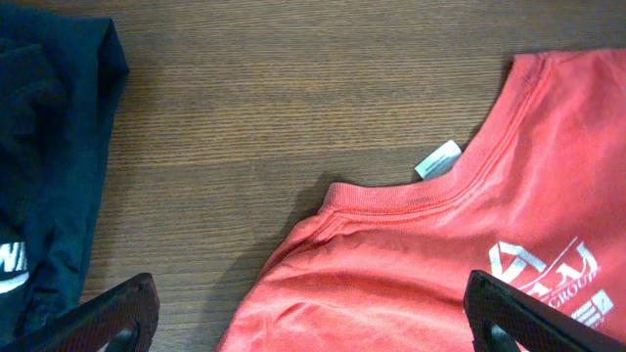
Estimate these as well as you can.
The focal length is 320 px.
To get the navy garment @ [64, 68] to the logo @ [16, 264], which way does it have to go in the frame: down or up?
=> down
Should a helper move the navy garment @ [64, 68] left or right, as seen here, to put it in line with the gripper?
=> right
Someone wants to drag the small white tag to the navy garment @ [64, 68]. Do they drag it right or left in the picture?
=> left
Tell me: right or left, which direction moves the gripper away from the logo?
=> right
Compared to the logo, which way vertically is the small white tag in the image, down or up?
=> up
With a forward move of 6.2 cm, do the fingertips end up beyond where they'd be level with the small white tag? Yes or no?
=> no
